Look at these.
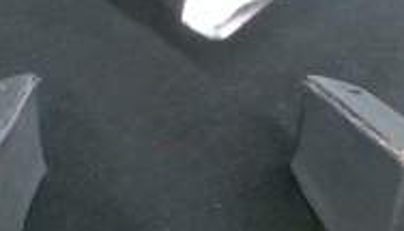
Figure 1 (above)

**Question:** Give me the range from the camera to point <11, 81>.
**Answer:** 94 millimeters

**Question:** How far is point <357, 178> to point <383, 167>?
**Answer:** 8 millimeters

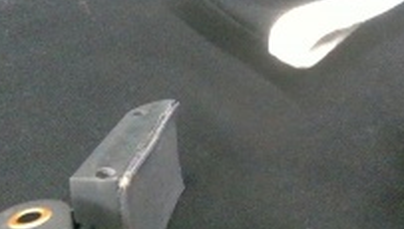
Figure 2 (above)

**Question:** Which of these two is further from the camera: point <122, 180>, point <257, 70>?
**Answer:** point <257, 70>

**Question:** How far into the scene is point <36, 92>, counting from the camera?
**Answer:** 152 millimeters

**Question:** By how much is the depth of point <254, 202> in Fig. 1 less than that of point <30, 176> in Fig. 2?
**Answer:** 24 millimeters

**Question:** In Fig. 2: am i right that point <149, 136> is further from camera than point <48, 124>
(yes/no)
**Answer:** no

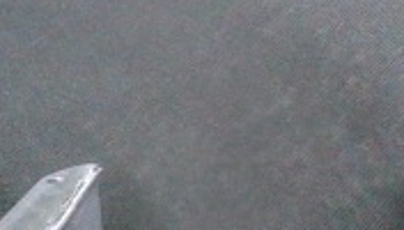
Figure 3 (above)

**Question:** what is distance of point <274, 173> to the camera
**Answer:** 132 millimeters

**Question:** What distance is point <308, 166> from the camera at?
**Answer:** 132 millimeters

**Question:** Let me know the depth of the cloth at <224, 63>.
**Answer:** 159 millimeters

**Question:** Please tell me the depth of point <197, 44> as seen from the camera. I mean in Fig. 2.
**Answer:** 156 millimeters

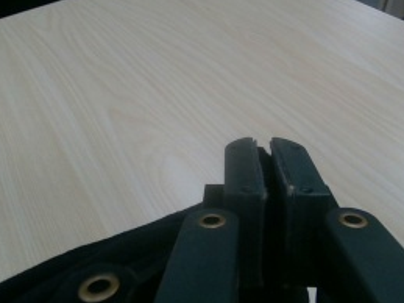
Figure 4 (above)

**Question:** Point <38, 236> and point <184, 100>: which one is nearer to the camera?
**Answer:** point <38, 236>

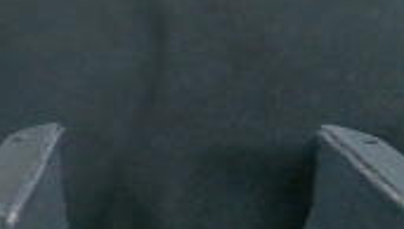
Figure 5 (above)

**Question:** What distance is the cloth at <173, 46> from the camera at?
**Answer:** 162 millimeters

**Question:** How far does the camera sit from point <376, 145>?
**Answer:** 99 millimeters

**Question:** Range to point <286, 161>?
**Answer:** 131 millimeters

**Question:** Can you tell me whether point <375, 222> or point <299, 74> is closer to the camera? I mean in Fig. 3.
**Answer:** point <375, 222>

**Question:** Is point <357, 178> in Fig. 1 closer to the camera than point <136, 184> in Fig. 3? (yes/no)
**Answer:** yes

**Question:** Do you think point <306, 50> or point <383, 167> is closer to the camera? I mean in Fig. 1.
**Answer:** point <383, 167>

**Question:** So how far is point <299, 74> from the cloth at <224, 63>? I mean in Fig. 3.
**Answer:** 24 millimeters

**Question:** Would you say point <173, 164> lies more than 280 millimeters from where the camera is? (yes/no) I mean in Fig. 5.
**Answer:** no

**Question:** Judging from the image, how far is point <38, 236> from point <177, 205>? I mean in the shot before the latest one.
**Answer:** 101 millimeters

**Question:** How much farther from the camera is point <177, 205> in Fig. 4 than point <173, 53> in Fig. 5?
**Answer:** 94 millimeters

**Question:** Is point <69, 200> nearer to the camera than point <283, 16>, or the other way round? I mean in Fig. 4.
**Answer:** point <69, 200>

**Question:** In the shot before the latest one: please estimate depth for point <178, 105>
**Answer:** 326 millimeters

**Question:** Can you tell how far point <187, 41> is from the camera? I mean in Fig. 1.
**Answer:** 146 millimeters

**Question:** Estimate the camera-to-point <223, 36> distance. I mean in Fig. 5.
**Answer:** 166 millimeters

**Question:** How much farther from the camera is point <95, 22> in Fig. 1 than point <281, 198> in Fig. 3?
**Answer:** 26 millimeters

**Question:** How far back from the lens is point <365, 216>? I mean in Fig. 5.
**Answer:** 87 millimeters

